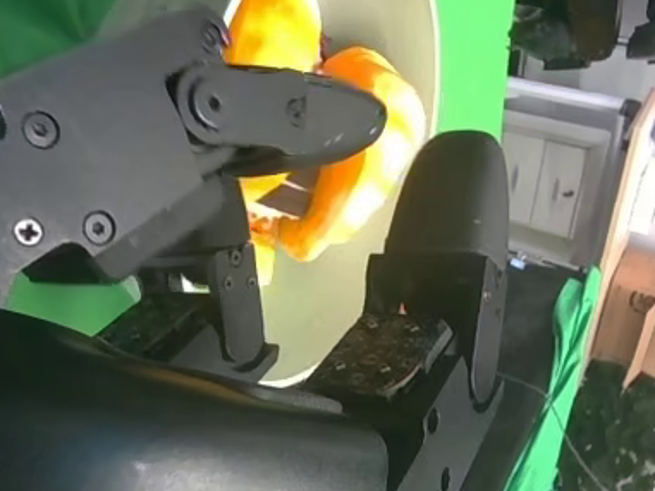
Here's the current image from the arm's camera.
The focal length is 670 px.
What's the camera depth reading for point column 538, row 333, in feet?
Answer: 4.1 ft.
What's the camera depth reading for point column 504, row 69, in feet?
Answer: 2.5 ft.
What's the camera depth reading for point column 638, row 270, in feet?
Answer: 7.8 ft.
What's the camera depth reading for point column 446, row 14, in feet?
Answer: 1.9 ft.
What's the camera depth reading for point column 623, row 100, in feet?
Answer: 6.6 ft.
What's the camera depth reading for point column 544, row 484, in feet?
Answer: 5.1 ft.
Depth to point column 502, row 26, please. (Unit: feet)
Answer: 2.3 ft.
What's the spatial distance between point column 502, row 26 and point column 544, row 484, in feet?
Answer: 4.0 ft.
